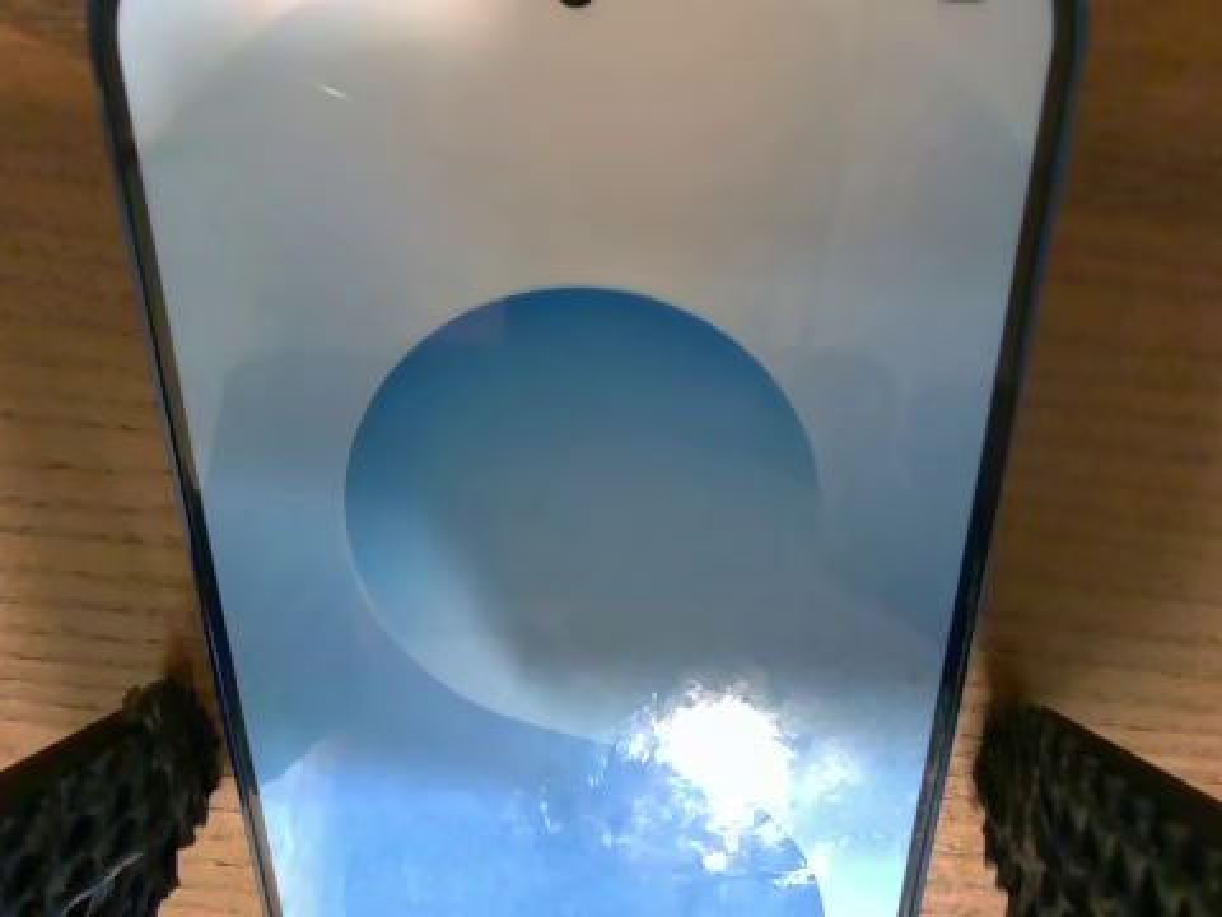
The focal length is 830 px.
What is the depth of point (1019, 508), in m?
0.09
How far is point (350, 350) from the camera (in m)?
0.07
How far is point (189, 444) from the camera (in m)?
0.07
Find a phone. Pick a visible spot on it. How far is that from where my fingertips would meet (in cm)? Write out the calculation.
Where the fingertips would meet: at (589, 752), depth ~ 9.5 cm
Phone: at (591, 485), depth ~ 7.5 cm
Ahead = object depth - fingertip depth = 7.5 - 9.5 = -2.0 cm
Right of the fingertips ~ 0.0 cm
Down from the fingertips ~ -3.1 cm
Straight-line distance = sqrt(ahead**2 + right**2 + down**2) = sqrt((-2.0)**2 + 0.0**2 + (-3.1)**2) = 3.7 cm
